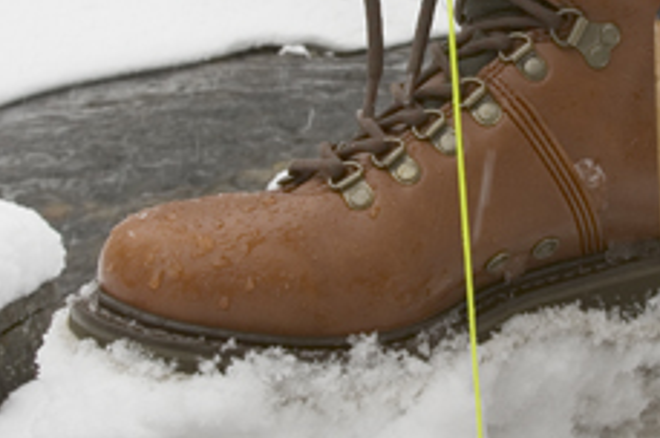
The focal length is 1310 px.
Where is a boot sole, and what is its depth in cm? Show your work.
Pixel: (491, 312)
Endpoints: (82, 335), (658, 283)
Apparent size = √((658 - 82)² + (335 - 283)²) = 578 px
Real size ≈ 24.0 cm
Distance = focal length × real size / apparent size = 1310 × 24.0 / 578 = 54.4 cm
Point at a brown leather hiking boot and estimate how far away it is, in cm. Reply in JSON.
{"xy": [407, 151], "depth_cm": 53.0}
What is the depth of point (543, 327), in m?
0.545
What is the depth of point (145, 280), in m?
0.495
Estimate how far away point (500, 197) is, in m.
0.527
